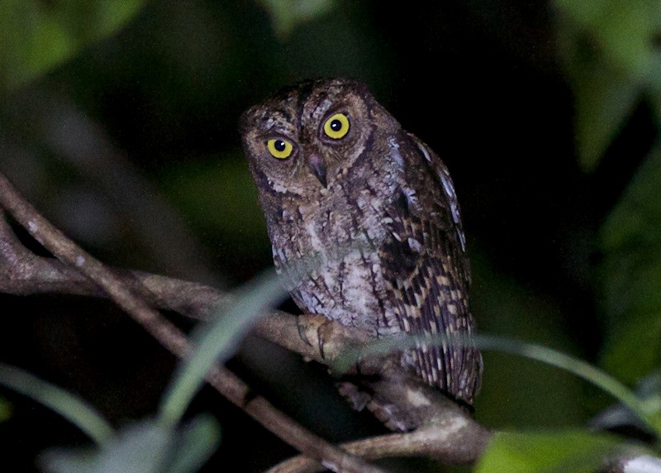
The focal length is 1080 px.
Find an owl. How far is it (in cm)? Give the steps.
Position in the image: (363, 222)
Opposite edges: (282, 91), (473, 398)
Apparent size = sqrt((473 - 282)^2 + (398 - 91)^2) = 362 px
Physical size: about 18.5 cm
Distance from the camera = focal length * physical size / apparent size = 1080 * 18.5 / 362 = 55.2 cm
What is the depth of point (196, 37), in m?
0.559
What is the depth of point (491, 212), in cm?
58.2
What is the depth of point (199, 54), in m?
0.564
